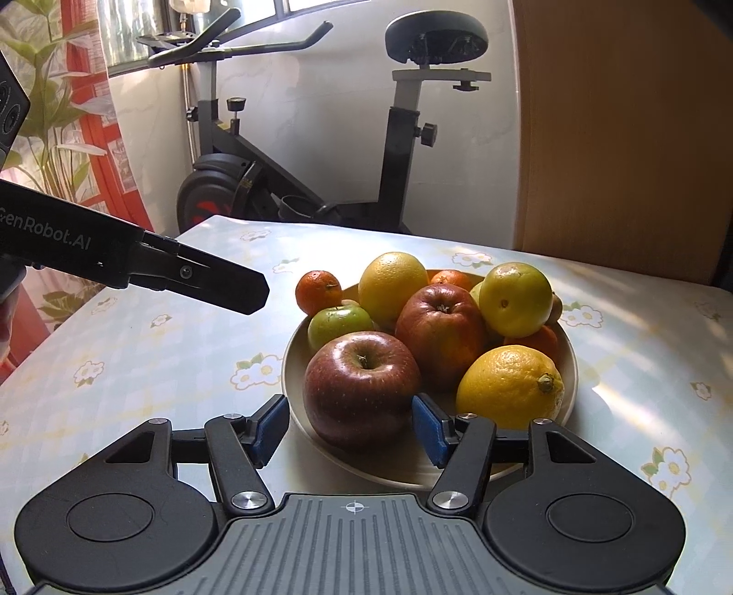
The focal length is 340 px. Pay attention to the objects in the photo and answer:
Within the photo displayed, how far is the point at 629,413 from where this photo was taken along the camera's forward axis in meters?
0.170

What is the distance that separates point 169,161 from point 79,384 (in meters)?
1.180

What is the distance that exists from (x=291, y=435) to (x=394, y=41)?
2.079 ft

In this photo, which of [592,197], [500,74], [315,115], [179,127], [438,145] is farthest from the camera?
[179,127]

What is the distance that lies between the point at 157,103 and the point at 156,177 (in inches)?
12.28

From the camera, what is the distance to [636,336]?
0.223 m

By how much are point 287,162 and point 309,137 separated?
5.62 inches

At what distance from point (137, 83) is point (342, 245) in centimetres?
119.6

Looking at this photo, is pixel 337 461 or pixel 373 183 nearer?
pixel 337 461

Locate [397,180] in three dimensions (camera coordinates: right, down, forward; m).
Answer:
(0.105, -0.325, 0.742)

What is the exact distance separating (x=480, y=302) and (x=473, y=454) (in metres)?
0.142

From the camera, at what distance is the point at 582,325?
0.247m

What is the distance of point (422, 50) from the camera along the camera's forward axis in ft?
1.608

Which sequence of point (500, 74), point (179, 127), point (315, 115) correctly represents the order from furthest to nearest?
point (179, 127) → point (315, 115) → point (500, 74)

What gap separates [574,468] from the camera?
0.059 m

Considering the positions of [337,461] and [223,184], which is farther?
[223,184]

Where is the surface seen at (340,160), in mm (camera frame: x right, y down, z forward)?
(-41, -536, 1062)

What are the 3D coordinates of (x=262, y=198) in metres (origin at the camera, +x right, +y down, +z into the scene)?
(-0.261, -0.351, 0.922)

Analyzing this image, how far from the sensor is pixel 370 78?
2.770ft

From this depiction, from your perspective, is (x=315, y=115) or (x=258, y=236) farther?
(x=315, y=115)

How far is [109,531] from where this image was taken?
0.129 feet

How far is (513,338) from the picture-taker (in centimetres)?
19.1

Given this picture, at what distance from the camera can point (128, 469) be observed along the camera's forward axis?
0.192 ft
